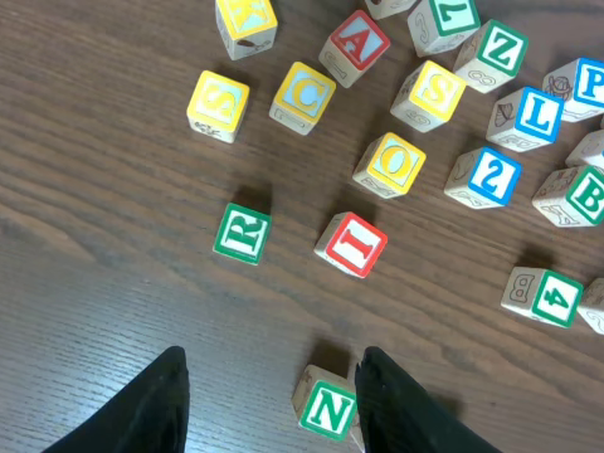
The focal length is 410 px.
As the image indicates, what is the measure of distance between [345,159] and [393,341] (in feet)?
0.422

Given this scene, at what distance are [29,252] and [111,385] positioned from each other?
0.323ft

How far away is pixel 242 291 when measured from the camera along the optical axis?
0.872ft

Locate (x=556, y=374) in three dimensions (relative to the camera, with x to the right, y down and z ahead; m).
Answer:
(0.182, 0.106, 0.306)

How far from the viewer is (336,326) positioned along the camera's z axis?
0.909 ft

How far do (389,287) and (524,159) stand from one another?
0.136 m

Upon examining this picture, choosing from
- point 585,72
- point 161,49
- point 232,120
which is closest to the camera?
point 232,120

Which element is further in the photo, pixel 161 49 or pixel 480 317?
pixel 480 317

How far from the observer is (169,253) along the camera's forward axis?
0.845 feet

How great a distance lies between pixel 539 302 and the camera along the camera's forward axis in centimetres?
27.1

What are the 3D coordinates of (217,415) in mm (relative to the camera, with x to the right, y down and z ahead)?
(-56, 123, 261)

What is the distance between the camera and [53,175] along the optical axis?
245 millimetres

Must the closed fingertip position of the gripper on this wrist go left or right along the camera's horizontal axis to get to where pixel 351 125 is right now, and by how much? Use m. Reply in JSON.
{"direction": "right", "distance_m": 0.042}

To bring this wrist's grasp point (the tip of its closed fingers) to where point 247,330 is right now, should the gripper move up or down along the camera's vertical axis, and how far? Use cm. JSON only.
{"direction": "down", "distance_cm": 3.4}

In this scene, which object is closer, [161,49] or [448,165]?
[161,49]

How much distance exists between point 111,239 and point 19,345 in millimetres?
86

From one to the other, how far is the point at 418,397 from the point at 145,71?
258mm

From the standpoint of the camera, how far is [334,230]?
0.834ft

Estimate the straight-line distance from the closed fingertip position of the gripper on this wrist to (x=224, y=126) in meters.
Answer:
0.174

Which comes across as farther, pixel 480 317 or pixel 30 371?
pixel 480 317

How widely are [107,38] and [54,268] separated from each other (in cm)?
15.2

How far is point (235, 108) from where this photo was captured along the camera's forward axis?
0.782ft

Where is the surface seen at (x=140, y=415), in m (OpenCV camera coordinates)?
(-0.026, 0.030, 0.063)

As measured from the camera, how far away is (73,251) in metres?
0.247

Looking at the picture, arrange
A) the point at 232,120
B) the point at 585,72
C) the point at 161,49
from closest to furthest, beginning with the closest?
the point at 232,120
the point at 161,49
the point at 585,72

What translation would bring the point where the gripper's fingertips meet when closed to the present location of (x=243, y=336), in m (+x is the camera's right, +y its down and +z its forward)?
(-0.030, 0.038, 0.170)

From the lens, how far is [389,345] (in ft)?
0.930
